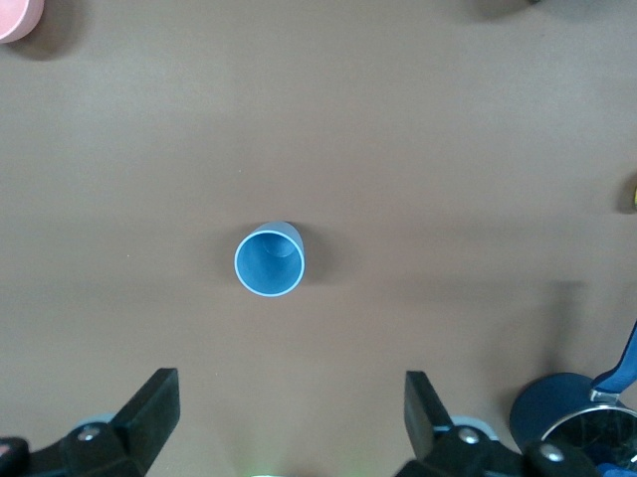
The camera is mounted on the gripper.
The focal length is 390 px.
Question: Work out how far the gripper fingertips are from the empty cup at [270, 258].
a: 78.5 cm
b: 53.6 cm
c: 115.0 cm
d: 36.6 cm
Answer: d

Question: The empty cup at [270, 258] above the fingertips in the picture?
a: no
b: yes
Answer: b

